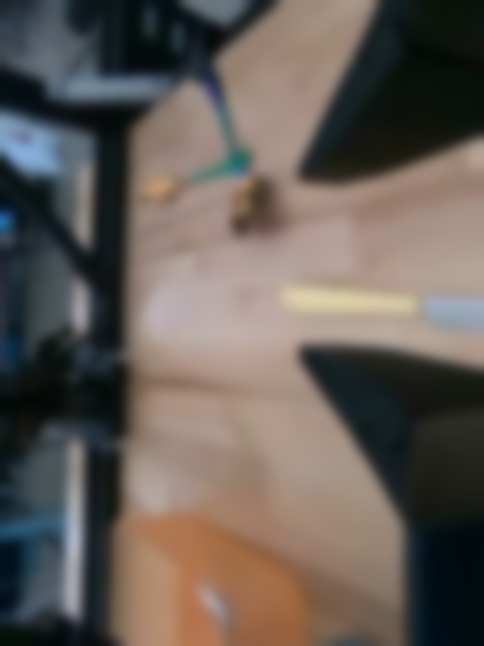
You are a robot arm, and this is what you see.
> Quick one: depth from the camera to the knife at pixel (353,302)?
28.2 cm or so.
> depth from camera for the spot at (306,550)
31.7 cm from the camera.
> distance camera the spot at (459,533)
3.7 cm from the camera.
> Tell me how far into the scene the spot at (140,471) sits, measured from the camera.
That's 50.7 cm.
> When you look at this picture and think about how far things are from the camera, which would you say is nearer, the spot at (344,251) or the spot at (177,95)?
Closer: the spot at (344,251)
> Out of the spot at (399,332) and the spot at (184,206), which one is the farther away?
It's the spot at (184,206).
